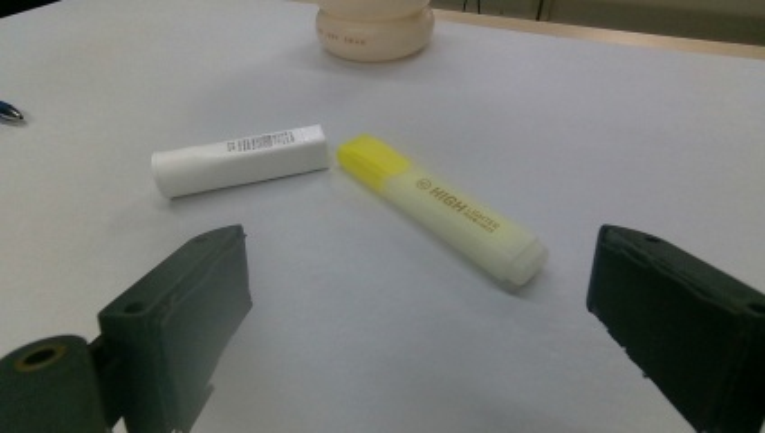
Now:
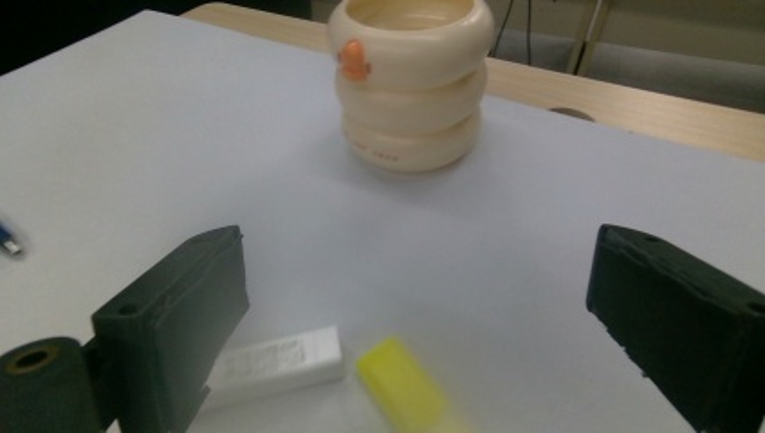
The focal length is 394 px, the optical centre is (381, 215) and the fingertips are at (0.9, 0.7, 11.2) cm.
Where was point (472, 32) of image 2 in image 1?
out of view
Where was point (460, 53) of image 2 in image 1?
out of view
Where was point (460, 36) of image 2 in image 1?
out of view
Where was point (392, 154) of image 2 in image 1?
[360, 38]
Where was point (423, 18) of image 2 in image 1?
out of view
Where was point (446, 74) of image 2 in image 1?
out of view
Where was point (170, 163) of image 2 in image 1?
[161, 67]
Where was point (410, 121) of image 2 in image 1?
[375, 5]
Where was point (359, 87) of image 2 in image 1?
out of view
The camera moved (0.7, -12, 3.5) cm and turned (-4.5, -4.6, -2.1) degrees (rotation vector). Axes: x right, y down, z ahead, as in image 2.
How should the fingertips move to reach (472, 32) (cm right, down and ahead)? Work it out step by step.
Match in image 1: out of view, so can't triangulate
Depth ≈ 21.9 cm
Right of the camera = (x - centre x) * depth / focal length = (472 - 381) * 21.9 / 394 = 5.1 cm
Down from the camera = (y - centre y) * depth / focal length = (32 - 215) * 21.9 / 394 = -10.2 cm
From the fingertips = (right, down, depth) - fingertips = (5.1, -10.2, 21.9) - (0.9, 0.7, 11.2) = (4.2, -10.9, 10.7) cm
Is that point where the fingertips would close? no
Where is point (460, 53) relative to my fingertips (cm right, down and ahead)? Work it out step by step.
Match in image 1: out of view, so can't triangulate
Depth ≈ 21.7 cm
Right of the camera = (x - centre x) * depth / focal length = (460 - 381) * 21.7 / 394 = 4.4 cm
Down from the camera = (y - centre y) * depth / focal length = (53 - 215) * 21.7 / 394 = -8.9 cm
From the fingertips = (right, down, depth) - fingertips = (4.4, -8.9, 21.7) - (0.9, 0.7, 11.2) = (3.5, -9.6, 10.5) cm
Is that point where the fingertips would close? no
